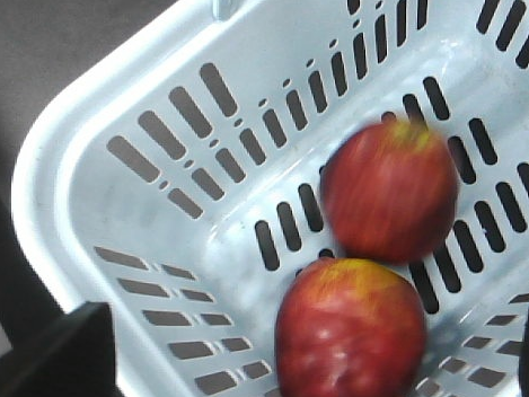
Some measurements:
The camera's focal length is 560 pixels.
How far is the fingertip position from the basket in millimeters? 180 millimeters
